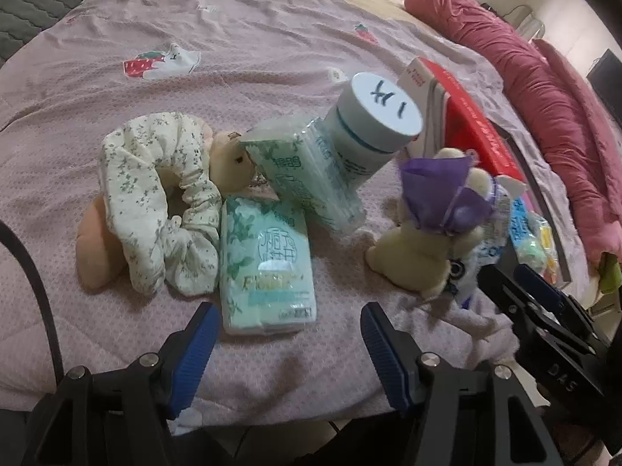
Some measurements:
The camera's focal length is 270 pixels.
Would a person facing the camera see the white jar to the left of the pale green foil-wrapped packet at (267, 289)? yes
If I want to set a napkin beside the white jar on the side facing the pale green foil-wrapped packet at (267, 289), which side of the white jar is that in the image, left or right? left
